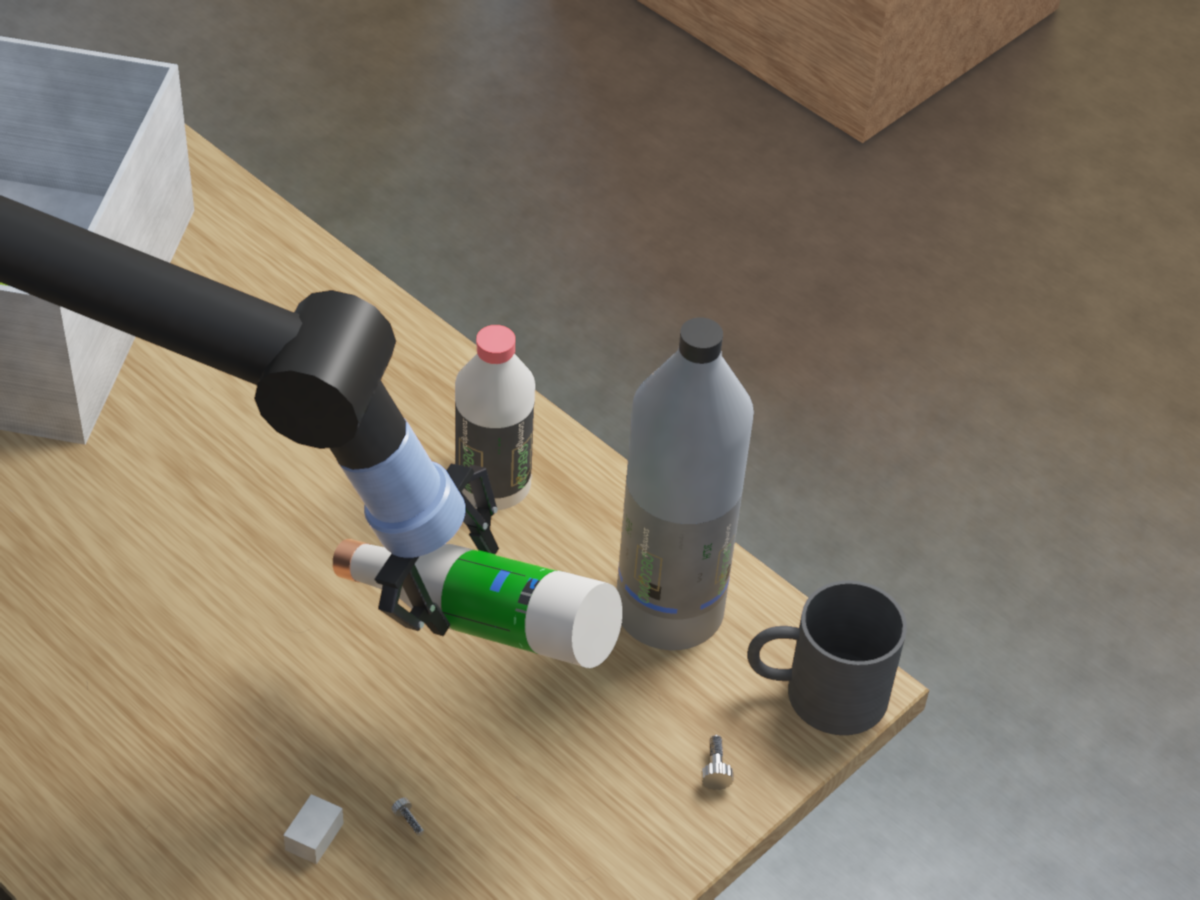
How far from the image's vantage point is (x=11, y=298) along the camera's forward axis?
5.818 feet

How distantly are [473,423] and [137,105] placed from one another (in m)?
0.47

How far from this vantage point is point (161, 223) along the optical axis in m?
2.00

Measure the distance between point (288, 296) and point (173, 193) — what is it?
13.8 cm

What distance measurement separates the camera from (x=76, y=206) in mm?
2080

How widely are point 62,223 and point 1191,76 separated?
7.813ft

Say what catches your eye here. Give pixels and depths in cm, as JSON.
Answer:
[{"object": "bolt", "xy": [716, 768], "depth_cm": 167.6}, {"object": "bottle", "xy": [683, 493], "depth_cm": 163.6}]

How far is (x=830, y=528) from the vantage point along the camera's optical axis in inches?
110.20

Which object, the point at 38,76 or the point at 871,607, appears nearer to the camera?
the point at 871,607

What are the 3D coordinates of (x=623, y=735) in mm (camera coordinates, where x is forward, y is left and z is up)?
(1720, -18, -218)

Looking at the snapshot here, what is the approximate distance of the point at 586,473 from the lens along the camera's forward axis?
6.221ft

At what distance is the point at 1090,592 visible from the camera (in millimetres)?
2751

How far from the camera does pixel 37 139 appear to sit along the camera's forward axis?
6.736ft

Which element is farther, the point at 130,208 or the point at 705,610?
the point at 130,208

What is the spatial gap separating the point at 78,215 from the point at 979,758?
1.19 m

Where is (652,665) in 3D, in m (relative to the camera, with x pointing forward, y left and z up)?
(1.766, -0.041, -0.169)

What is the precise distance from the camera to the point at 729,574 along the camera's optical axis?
1755 mm

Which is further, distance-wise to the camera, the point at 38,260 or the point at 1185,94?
the point at 1185,94
